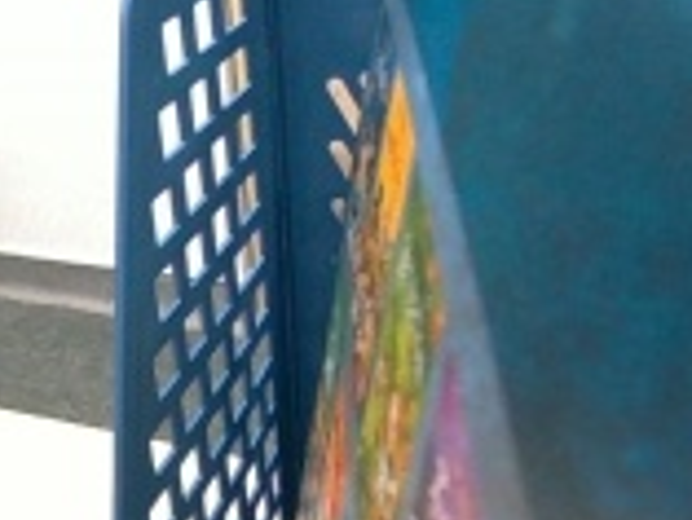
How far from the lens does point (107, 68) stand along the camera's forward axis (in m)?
1.514

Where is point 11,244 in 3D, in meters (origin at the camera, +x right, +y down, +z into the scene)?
(-0.635, -0.029, 1.739)

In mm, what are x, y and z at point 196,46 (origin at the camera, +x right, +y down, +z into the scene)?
(-37, -52, 230)

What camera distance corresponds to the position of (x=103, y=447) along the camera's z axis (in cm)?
47.3

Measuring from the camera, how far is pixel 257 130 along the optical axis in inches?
10.69

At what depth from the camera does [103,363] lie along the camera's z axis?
5.079 ft

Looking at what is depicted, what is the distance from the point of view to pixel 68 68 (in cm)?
153.2

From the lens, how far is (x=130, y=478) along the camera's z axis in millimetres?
219

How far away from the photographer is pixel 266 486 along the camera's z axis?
1.003 feet

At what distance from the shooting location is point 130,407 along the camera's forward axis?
0.710 ft

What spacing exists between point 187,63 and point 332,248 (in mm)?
90

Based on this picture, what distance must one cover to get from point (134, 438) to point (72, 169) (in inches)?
58.39

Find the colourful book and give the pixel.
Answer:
[628, 345]
